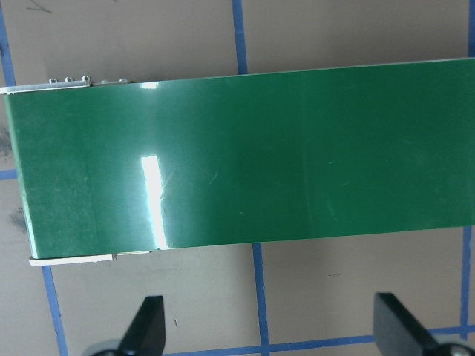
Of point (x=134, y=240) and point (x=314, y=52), point (x=314, y=52) is lower.
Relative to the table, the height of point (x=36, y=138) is 68 mm.
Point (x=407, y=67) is 64 mm above the table.
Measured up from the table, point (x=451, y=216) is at 66 mm.
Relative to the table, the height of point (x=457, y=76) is 63 mm.
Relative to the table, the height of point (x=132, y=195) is 65 mm.
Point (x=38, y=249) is 68 mm above the table.
